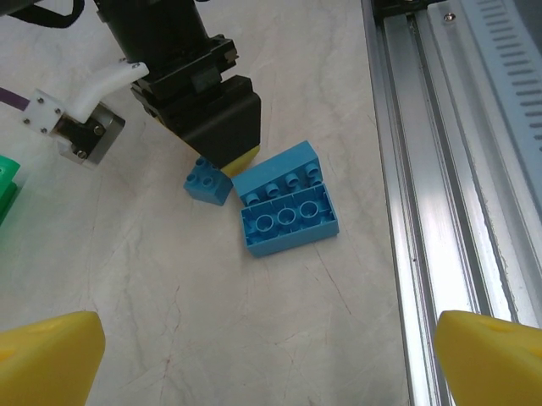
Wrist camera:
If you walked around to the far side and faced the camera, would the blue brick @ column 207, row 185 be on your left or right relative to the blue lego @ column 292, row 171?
right
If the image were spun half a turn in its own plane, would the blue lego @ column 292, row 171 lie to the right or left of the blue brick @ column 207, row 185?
left
